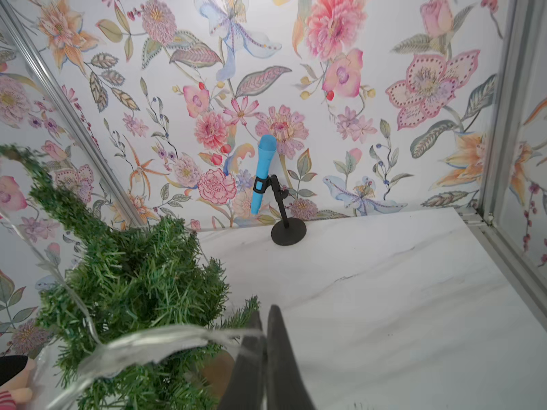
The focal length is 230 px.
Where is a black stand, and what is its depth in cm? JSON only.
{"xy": [289, 229], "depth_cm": 71.3}
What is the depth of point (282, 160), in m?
0.685
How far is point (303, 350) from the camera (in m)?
0.435
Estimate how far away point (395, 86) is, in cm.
52.4
